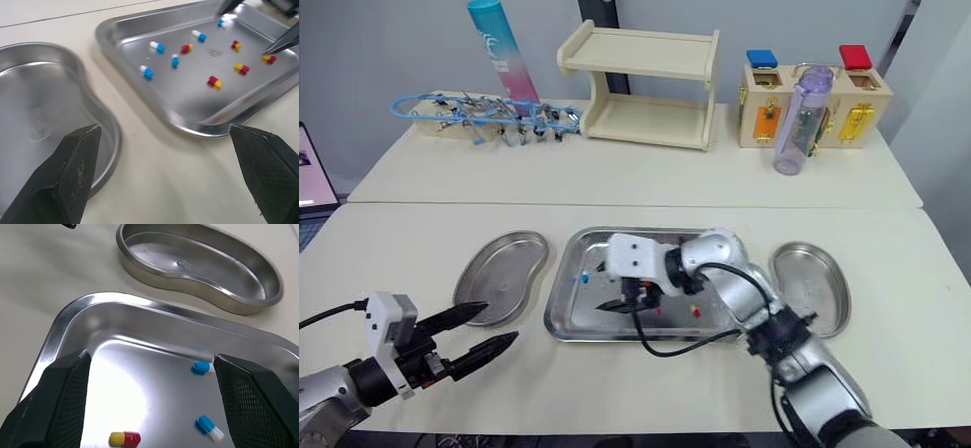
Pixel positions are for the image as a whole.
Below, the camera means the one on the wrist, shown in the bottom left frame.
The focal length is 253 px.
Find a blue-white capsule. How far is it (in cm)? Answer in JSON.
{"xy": [208, 425], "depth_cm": 17.4}
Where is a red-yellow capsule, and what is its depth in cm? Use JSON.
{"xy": [124, 439], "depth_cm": 15.3}
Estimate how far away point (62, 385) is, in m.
0.069
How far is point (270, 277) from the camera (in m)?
0.280
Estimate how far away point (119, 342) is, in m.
0.199
